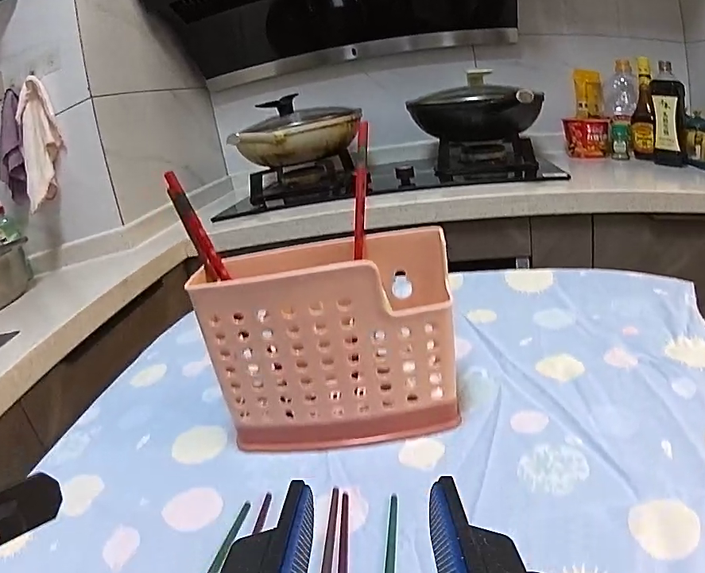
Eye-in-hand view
Estimate the camera's range to the spot at x=275, y=415. In m, please. Tell me briefly.
Answer: Estimated at 0.366 m.
Estimate the camera's range to the spot at x=510, y=509. In m, please. Tell me briefly.
Answer: Estimated at 0.276 m.
Estimate the camera's range to the spot at x=521, y=32. In m, please. Tell me briefly.
Answer: Estimated at 1.208 m.
Estimate the camera's range to the spot at x=318, y=66. In m, please. Tell me briefly.
Answer: Estimated at 1.311 m.
Estimate the camera's range to the spot at x=13, y=517. In m, please. Tell me briefly.
Answer: Estimated at 0.121 m.
Estimate the camera's range to the spot at x=417, y=206. In m, please. Tell me briefly.
Answer: Estimated at 0.863 m.
